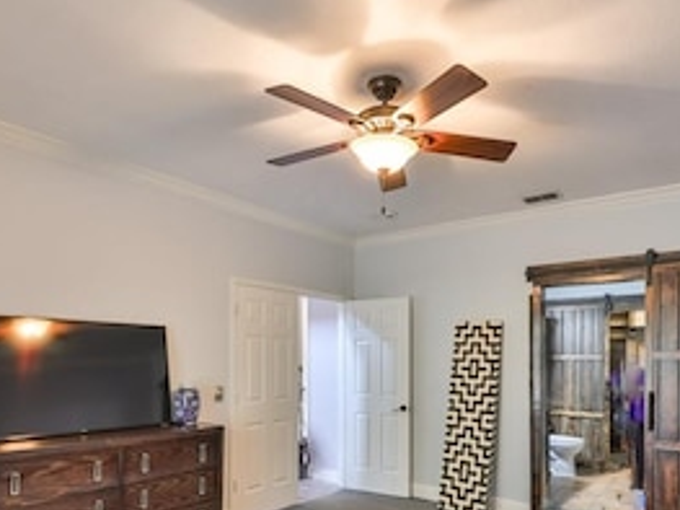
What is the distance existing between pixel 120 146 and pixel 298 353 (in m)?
2.39

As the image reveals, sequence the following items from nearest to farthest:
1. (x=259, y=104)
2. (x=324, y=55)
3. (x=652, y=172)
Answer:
(x=324, y=55) → (x=259, y=104) → (x=652, y=172)

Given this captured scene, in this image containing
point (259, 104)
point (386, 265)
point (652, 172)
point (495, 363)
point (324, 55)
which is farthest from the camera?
point (386, 265)

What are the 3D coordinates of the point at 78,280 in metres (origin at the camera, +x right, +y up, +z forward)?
(-1.72, -0.22, 3.63)

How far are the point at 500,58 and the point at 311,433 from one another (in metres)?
4.89

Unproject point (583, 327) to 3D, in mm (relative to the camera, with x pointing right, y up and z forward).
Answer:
(3153, -1008, 6767)

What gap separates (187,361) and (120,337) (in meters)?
0.62

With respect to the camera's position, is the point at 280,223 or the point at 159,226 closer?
the point at 159,226

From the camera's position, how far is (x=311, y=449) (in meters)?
6.16

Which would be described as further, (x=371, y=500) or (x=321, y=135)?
(x=371, y=500)

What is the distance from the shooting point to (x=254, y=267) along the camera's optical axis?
483cm

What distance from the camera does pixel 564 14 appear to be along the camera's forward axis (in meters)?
2.24

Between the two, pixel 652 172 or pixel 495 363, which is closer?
pixel 652 172

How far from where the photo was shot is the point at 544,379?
4.53m

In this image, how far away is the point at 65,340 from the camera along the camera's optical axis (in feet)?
11.2

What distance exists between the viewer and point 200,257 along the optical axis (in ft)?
14.4

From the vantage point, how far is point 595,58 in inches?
99.4

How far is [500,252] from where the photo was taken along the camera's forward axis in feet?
16.1

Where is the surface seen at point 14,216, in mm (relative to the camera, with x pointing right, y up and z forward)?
(-1954, 179, 3394)

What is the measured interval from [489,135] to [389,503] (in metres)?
3.44

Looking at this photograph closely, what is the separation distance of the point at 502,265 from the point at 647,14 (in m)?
2.87

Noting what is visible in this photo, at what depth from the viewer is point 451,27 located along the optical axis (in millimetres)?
2315

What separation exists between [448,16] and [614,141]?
1689 mm
